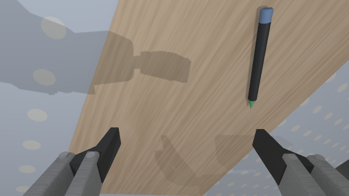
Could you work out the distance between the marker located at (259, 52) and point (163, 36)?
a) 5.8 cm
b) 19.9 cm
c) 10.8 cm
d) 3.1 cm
c

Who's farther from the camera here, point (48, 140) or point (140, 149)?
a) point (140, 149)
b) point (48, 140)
a

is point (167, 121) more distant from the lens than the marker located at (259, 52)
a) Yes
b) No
a

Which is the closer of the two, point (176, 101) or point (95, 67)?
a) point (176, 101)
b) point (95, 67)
b

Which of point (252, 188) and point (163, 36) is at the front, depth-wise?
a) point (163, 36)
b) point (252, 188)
a

